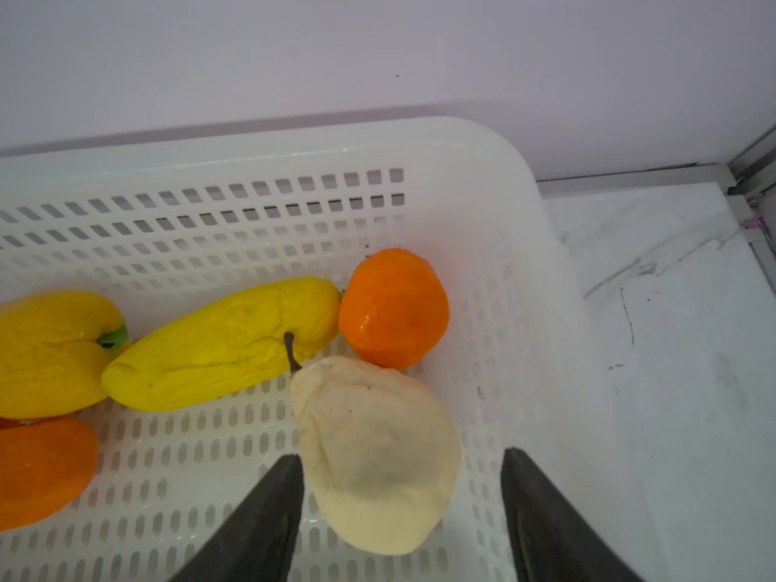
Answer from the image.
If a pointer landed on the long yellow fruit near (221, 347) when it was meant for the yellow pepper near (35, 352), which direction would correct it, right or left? left
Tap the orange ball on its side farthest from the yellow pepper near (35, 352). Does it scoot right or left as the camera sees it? left
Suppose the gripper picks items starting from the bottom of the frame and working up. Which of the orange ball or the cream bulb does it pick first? the cream bulb
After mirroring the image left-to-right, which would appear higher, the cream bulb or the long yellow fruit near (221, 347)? the long yellow fruit
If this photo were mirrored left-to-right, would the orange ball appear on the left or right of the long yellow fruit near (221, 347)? left
